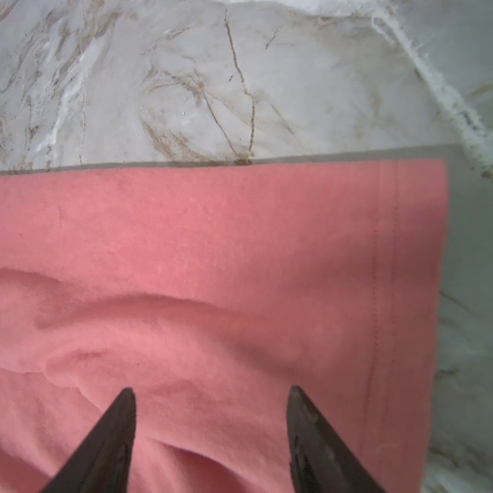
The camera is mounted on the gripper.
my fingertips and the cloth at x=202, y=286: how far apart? Around 2.4 in
